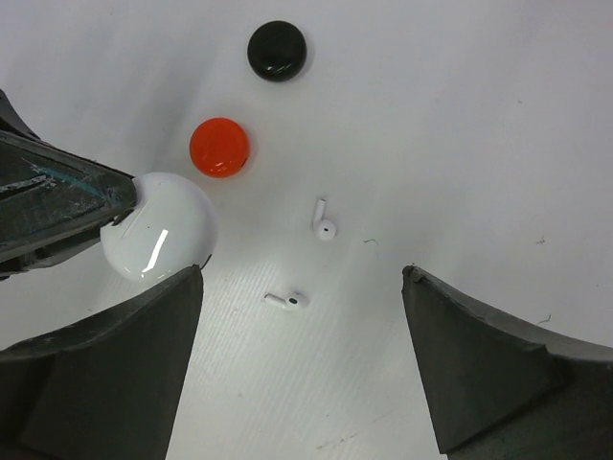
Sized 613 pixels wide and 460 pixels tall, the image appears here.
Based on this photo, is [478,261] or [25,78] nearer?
[478,261]

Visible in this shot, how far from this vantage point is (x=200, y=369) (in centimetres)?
29.9

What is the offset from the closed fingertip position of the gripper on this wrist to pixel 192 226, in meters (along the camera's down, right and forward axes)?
(-0.019, -0.044, 0.000)

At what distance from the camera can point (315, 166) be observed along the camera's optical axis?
0.30 m

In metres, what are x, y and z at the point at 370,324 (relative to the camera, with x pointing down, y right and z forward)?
(0.071, 0.049, 0.284)

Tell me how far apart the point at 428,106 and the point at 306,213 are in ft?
0.42

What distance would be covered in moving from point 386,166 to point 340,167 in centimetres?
3.6

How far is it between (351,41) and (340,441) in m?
0.32

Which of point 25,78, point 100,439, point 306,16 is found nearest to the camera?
point 100,439

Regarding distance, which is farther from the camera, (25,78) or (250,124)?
(25,78)

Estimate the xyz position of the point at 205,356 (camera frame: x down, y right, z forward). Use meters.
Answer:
(0.100, -0.081, 0.300)

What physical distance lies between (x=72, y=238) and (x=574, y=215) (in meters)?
0.32

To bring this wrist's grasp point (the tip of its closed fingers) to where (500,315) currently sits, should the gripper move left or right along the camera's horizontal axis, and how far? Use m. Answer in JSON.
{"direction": "right", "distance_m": 0.051}

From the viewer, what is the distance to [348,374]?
283 millimetres

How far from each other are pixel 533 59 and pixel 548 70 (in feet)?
0.05

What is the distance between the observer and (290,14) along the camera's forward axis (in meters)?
0.32

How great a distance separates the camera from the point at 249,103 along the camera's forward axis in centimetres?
31.6

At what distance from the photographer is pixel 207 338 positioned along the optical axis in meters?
0.30

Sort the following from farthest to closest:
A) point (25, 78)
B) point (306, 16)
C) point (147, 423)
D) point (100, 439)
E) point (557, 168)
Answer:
point (25, 78)
point (306, 16)
point (557, 168)
point (147, 423)
point (100, 439)

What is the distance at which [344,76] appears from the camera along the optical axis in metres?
0.31

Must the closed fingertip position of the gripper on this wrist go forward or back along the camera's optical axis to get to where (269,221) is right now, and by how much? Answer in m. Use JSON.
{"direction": "forward", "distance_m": 0.154}

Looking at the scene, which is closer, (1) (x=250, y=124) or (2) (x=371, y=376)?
(2) (x=371, y=376)

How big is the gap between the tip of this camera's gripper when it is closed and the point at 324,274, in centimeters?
14.5

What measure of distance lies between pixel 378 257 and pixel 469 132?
0.12m

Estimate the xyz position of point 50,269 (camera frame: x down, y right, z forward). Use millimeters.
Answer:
(34, -226, 327)

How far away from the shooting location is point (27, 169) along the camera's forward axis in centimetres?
14.3

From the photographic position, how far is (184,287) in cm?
12.6
